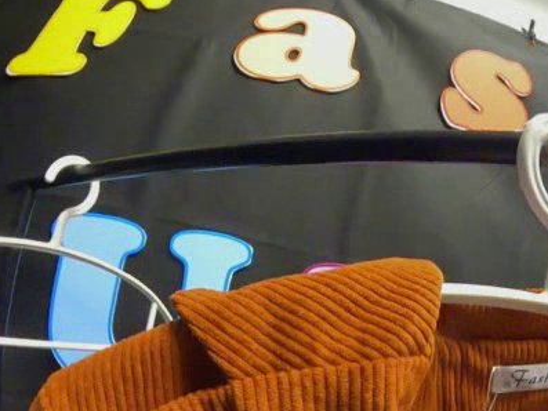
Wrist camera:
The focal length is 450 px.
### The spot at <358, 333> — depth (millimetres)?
Approximately 114 millimetres.

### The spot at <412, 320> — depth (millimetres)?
Approximately 115 millimetres.

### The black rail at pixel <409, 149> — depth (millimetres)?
Approximately 208 millimetres.

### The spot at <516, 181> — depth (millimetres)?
Approximately 739 millimetres.

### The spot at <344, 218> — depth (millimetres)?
Approximately 697 millimetres.

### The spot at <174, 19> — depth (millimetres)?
Approximately 824 millimetres.

